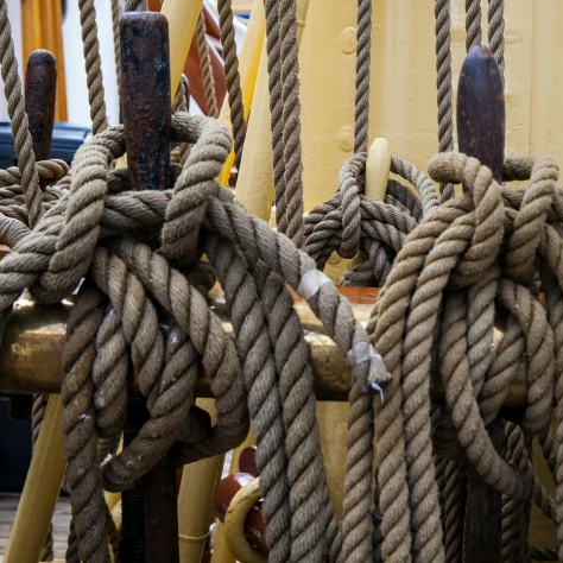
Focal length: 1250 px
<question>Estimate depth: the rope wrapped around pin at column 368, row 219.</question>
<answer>1.85 meters</answer>
